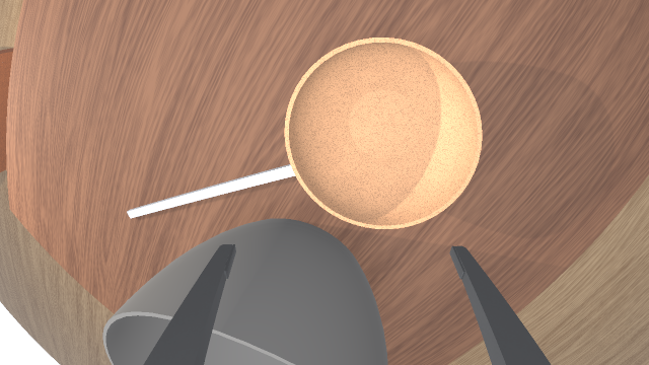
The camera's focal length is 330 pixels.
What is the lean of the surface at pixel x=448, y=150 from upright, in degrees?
43°
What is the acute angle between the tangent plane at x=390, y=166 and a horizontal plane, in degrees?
31°
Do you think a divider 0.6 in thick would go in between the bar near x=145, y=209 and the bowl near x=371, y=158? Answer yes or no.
yes
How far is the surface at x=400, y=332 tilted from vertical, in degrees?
90°
